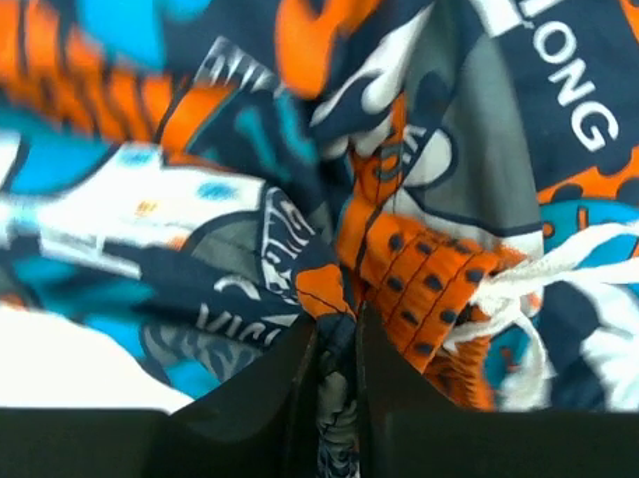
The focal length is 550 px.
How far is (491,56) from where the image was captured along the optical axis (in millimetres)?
156

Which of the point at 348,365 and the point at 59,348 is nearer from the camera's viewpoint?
the point at 348,365

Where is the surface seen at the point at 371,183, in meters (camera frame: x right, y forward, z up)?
(0.017, 0.175, 0.018)

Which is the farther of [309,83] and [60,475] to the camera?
[309,83]

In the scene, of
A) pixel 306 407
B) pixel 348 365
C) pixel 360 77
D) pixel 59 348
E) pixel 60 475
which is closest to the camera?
pixel 60 475

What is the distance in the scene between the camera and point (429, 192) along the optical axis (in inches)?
6.69

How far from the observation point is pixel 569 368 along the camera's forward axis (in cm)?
18.7

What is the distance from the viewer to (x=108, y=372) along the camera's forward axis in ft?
0.861

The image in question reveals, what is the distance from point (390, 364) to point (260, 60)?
109 mm

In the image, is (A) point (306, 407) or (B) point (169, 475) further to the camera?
(A) point (306, 407)

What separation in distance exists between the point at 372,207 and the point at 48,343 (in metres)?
0.175

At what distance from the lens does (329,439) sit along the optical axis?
12.7cm

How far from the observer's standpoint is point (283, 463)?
66 millimetres

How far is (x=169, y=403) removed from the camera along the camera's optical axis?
0.263 metres

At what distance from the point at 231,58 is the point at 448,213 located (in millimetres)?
83

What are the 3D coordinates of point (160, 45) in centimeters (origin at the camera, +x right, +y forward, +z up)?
(-5.0, 17.8, 6.1)

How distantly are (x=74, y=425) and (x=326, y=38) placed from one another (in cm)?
14.8

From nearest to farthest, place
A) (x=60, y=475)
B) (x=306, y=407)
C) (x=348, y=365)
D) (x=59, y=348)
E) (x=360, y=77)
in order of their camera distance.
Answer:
(x=60, y=475) → (x=306, y=407) → (x=348, y=365) → (x=360, y=77) → (x=59, y=348)

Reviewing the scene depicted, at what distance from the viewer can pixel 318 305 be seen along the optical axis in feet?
0.468

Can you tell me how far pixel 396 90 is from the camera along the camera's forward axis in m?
0.163

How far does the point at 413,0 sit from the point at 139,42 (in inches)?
3.41

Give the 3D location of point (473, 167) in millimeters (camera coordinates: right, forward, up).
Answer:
(47, 164, 22)

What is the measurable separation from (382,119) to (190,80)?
6.3 centimetres
